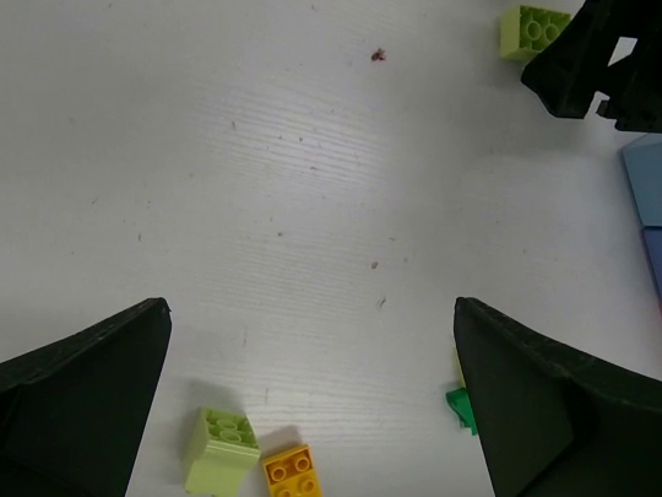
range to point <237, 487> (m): 0.278
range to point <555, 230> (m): 0.386
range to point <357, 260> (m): 0.329
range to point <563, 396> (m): 0.081
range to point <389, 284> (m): 0.339
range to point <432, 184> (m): 0.345
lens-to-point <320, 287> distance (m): 0.322
